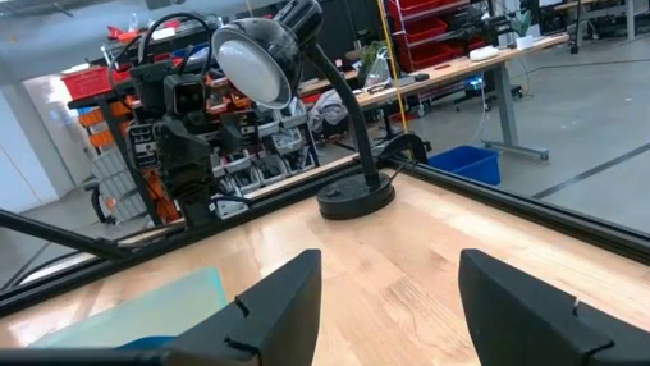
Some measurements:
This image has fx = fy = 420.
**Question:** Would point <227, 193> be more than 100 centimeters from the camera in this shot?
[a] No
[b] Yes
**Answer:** [a]

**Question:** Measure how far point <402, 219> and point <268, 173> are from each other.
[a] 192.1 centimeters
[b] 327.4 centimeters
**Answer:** [a]

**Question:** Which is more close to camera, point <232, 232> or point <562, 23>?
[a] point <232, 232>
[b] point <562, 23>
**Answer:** [a]

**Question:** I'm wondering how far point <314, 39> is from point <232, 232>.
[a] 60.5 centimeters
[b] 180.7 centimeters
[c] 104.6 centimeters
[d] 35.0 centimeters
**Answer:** [d]

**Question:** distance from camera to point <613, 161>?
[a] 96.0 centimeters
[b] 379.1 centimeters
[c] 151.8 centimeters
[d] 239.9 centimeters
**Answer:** [d]

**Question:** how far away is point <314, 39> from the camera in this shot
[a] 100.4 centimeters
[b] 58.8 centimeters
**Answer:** [b]

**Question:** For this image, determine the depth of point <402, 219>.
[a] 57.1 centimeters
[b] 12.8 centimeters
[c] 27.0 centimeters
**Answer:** [a]

